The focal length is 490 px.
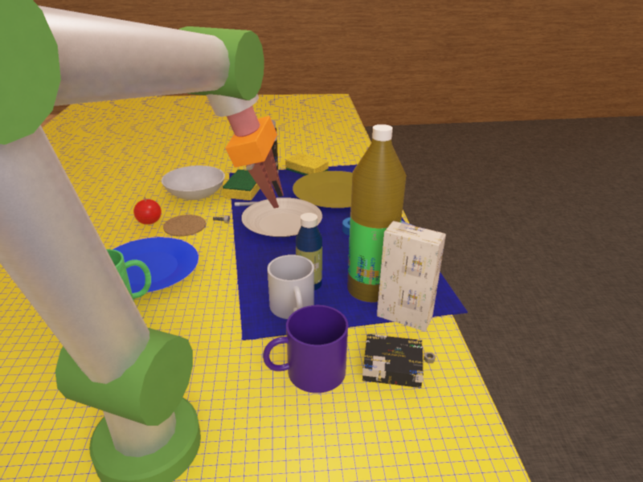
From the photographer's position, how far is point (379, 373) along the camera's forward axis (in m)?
0.72

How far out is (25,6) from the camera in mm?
305

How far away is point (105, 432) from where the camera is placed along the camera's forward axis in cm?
61.5

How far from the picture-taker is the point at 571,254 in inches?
104.86

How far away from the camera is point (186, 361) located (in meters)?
0.58

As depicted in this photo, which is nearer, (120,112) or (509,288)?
(120,112)

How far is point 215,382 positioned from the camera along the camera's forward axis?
731 mm

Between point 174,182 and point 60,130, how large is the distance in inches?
26.90

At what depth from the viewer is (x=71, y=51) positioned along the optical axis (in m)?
0.38

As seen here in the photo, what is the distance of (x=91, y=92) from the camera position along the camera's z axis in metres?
0.43

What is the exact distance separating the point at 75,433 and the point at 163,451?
0.491 feet

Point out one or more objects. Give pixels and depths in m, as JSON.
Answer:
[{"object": "bottle", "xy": [373, 212], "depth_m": 0.798}, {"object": "box", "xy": [410, 275], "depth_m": 0.786}, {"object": "mug", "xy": [313, 360], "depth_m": 0.682}]

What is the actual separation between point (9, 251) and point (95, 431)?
336 mm

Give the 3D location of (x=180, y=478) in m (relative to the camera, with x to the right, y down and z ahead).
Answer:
(-0.172, 0.290, 0.601)

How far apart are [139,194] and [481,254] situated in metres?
1.93

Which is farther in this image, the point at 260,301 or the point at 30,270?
the point at 260,301

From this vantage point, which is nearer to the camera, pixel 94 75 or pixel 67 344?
pixel 94 75

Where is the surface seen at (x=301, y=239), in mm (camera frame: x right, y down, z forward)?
(-36, -2, 870)
